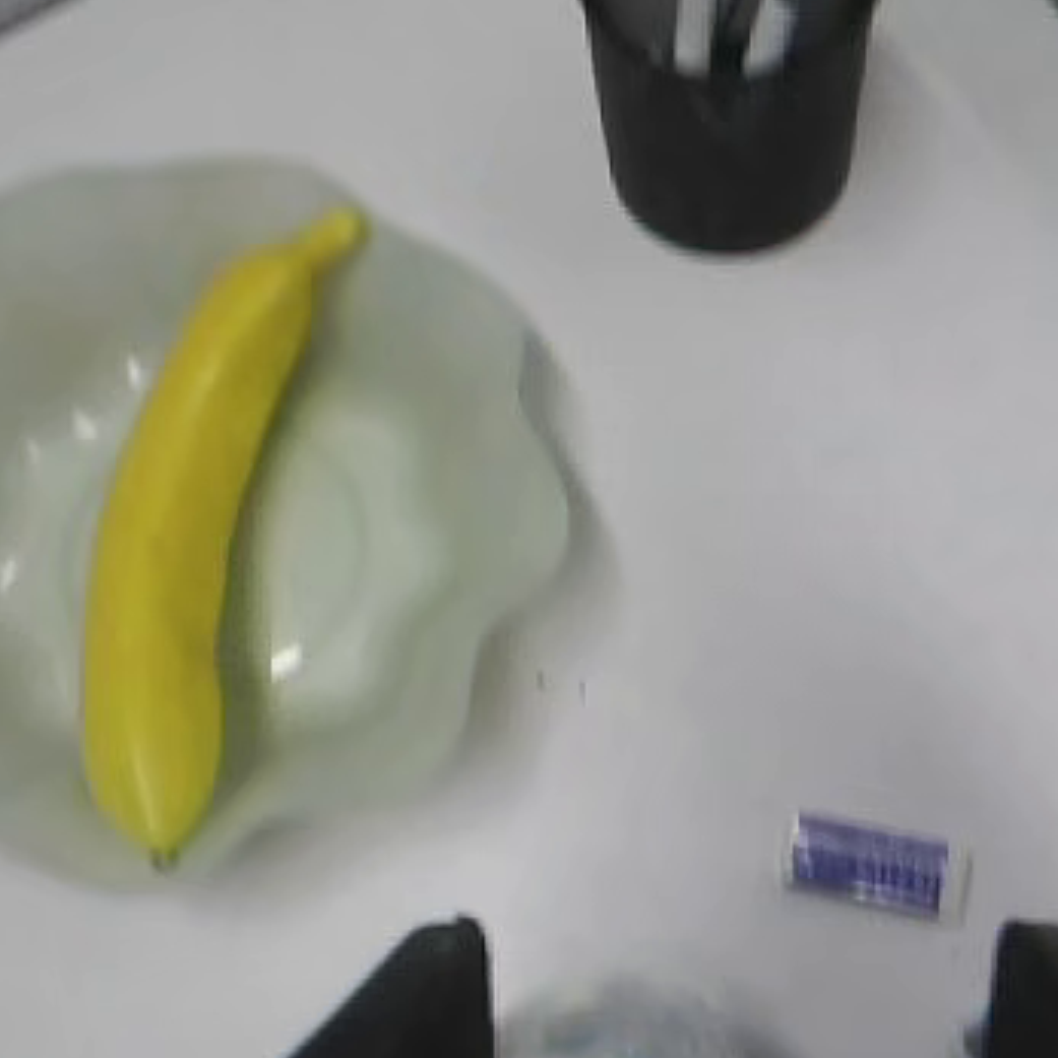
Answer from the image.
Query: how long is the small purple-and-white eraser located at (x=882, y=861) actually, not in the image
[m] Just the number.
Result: 0.05
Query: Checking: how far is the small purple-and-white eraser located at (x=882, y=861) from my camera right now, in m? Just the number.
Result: 0.42
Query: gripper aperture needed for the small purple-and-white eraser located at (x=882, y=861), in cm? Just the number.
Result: 2
